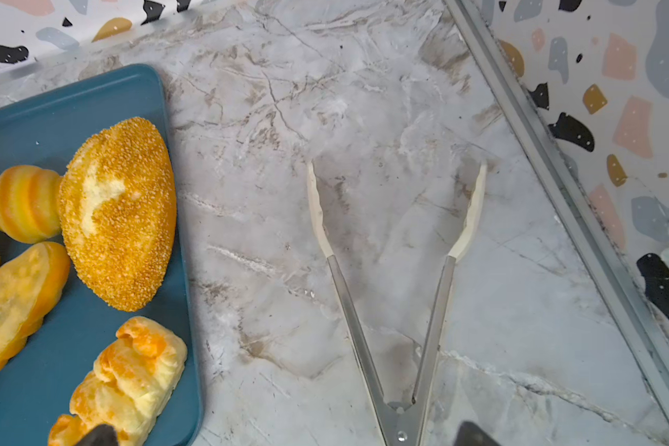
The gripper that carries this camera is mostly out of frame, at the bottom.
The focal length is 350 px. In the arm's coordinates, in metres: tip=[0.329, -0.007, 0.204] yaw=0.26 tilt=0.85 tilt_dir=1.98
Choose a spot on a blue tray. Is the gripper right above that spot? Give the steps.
Blue tray: at (7, 408)
Spot straight below the gripper: (321, 406)
Error right in the picture ~ -0.271 m
Error up in the picture ~ -0.002 m
Picture right, in the arm's axes = (cos(yaw), sin(yaw)) = (cos(0.26), sin(0.26)) = (0.966, 0.257)
Picture up, in the arm's axes = (-sin(yaw), cos(yaw)) = (-0.257, 0.966)
Move = error right * picture right + error up * picture up = -0.271 * (0.966, 0.257) + (-0.002) * (-0.257, 0.966) = (-0.261, -0.072) m
New position = tip + move = (0.329, -0.007) + (-0.261, -0.072) = (0.068, -0.079) m
Length of the move = sqrt((-0.261)**2 + (-0.072)**2) = 0.271 m
Lined up (within 0.02 m)? 0.271 >= 0.02, so no
